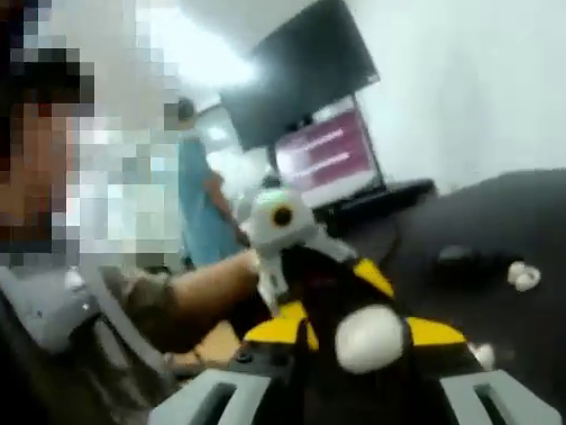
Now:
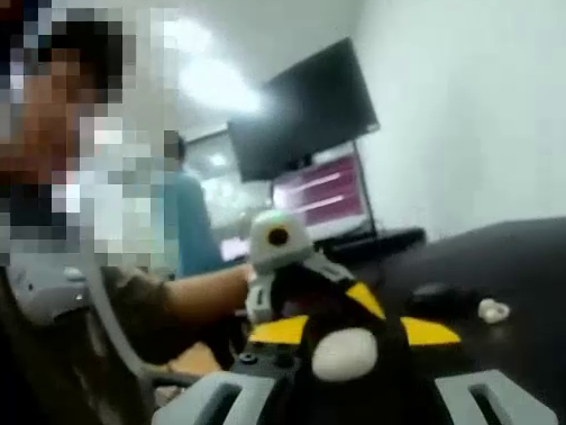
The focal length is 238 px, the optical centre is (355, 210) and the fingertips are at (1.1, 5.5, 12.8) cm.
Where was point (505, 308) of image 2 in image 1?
[535, 272]
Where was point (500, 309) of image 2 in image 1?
[530, 275]
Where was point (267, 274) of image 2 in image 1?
[273, 258]
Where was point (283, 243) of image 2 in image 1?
[286, 223]
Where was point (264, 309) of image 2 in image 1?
[277, 291]
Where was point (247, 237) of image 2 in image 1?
[249, 220]
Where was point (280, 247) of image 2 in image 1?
[283, 228]
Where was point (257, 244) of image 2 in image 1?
[260, 227]
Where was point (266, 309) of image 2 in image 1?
[279, 291]
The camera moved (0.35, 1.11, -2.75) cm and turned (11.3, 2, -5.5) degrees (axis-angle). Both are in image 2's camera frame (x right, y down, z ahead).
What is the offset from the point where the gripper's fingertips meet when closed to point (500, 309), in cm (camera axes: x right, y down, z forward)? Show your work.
Same point in image 1: (530, 275)
Lens distortion: large, but it has little effect on this depth
With the camera's turn undone = (530, 275) rotated by (-11.3, -2, 5.5) degrees = (522, 344)
Shift in y = 344 - 309 = 35 px
Pixels from centre = 344 - 210 = 134 px
Depth = (focal length · move down - pixels from centre · move ahead) / shift = (238 · 1.11 - 134 · (-2.75)) / 35 = (264.18 - (-368.5)) / 35 = 632.68 / 35 = 18.1 cm
Right of the camera ≈ 13.7 cm
Down from the camera ≈ 9.4 cm
Offset = (right, down, depth) - fingertips = (13.7, 9.4, 18.1) - (1.1, 5.5, 12.8) = (12.6, 3.9, 5.3) cm
Is that point where the fingertips would close? no
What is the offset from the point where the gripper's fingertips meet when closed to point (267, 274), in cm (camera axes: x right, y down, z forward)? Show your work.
Same point in image 1: (273, 258)
Lens distortion: too large to triangulate
Depth ≈ 25.4 cm
Right of the camera ≈ -10.1 cm
Down from the camera ≈ 7.4 cm
Offset = (right, down, depth) - fingertips = (-10.1, 7.4, 25.4) - (1.1, 5.5, 12.8) = (-11.2, 1.9, 12.6) cm
Is that point where the fingertips would close? no
